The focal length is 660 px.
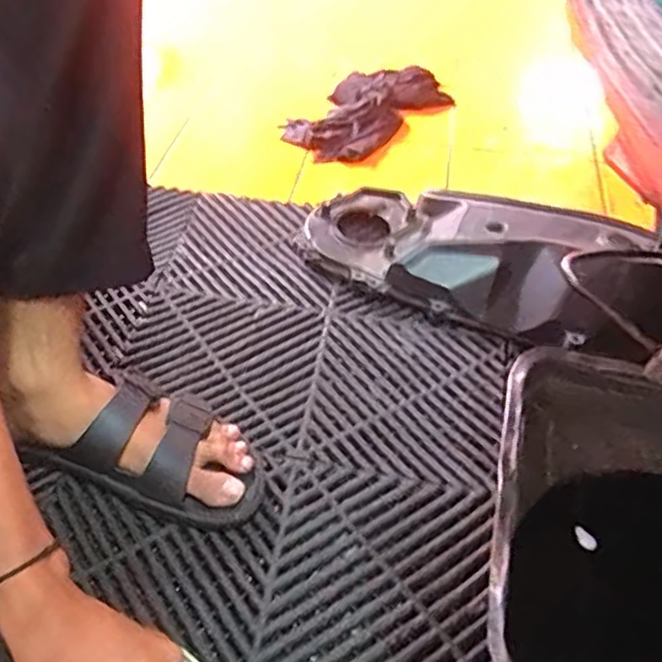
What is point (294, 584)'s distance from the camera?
0.505 m

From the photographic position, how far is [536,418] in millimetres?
610

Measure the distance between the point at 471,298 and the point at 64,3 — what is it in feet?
1.561

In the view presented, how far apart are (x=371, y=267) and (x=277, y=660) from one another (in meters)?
0.431

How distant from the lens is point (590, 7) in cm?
63.4

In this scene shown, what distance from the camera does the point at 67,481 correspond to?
0.543 m

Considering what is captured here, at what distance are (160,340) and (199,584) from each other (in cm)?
28.0

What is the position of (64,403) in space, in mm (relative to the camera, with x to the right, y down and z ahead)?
(-215, 58, 502)

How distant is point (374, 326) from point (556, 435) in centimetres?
21.7

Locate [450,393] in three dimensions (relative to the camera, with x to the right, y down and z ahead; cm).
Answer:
(11.6, 6.4, 67.1)

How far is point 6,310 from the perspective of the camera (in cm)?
47.6

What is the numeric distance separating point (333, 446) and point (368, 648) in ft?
0.598

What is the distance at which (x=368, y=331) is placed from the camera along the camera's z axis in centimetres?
72.3

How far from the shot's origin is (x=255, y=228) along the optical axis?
0.834 metres

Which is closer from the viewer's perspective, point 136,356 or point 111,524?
point 111,524

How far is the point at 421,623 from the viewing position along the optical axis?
0.492 meters

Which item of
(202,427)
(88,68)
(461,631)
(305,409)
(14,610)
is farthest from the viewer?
(305,409)

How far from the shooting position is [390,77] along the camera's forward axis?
3.527 feet

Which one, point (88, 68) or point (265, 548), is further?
point (265, 548)

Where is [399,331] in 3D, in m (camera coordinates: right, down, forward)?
(0.071, 0.002, 0.727)

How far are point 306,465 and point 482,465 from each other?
157mm

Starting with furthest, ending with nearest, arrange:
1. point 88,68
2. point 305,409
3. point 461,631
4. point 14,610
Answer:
point 305,409 > point 461,631 > point 88,68 > point 14,610

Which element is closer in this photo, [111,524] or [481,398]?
[111,524]
